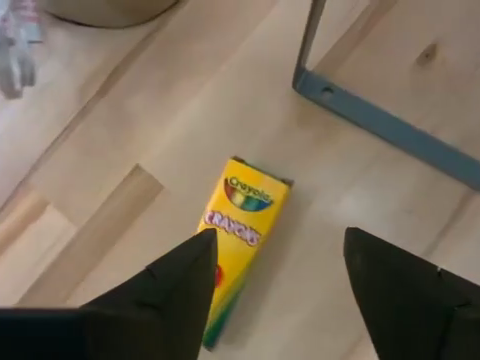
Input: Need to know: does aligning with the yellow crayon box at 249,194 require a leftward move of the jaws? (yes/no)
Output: Yes
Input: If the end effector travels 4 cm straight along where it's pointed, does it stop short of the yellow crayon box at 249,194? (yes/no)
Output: Yes
